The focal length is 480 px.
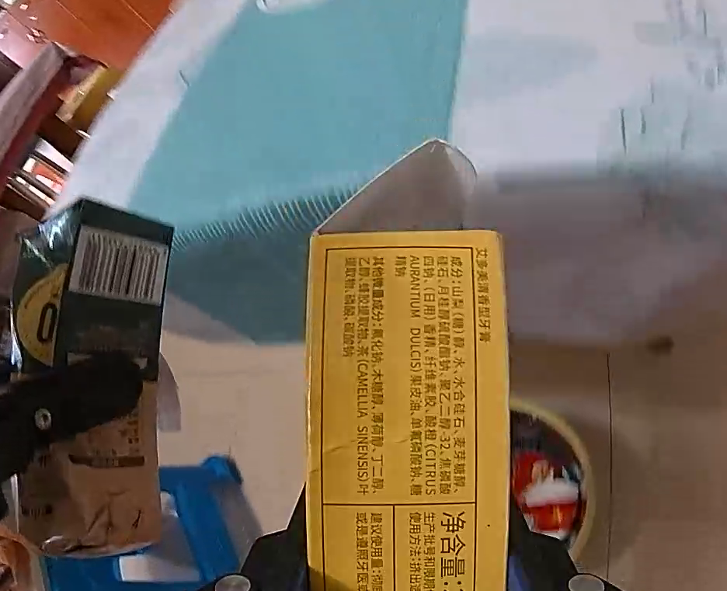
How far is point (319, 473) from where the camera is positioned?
8.7 cm

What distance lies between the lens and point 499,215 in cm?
22.1

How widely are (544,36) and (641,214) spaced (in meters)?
0.126

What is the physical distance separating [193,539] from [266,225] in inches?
33.64

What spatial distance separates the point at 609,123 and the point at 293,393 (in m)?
1.044

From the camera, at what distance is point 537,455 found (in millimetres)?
698

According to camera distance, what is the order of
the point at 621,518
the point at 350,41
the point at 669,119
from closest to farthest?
the point at 669,119 → the point at 350,41 → the point at 621,518

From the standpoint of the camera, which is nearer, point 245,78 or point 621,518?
point 245,78

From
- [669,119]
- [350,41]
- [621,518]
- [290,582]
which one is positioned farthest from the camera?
[621,518]

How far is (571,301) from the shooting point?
0.281m

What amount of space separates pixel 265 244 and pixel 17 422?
0.607ft

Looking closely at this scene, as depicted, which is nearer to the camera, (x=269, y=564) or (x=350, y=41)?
(x=269, y=564)

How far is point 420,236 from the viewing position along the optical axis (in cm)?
9.8

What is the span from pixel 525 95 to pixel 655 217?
0.090 metres

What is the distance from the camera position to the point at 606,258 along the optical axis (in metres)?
0.232

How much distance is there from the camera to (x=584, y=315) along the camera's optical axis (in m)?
0.295

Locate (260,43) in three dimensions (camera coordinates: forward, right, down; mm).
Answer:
(362, -90, -218)

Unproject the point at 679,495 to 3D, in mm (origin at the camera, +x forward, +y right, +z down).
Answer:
(678, 580, 347)

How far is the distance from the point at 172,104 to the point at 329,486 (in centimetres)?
40.0

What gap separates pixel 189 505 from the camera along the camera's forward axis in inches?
35.65

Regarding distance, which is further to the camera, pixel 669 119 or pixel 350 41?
pixel 350 41

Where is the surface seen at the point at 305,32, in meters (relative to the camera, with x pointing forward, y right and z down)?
(0.338, -0.049, -0.212)

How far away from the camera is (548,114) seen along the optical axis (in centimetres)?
21.3
